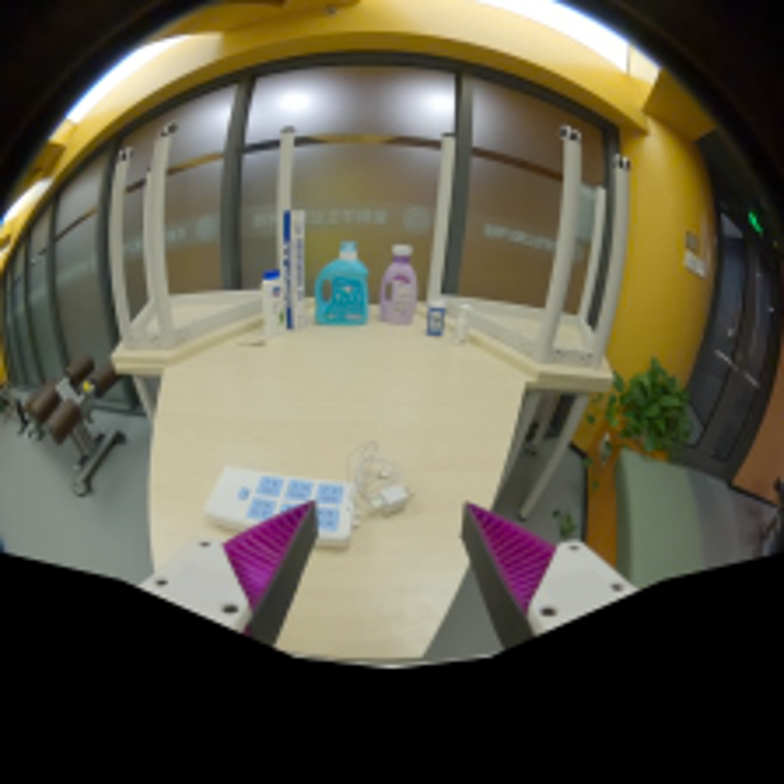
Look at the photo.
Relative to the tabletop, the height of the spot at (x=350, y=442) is 0.0 centimeters.
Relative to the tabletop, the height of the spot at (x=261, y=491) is 2.9 centimeters.
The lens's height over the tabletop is 35.7 centimeters.
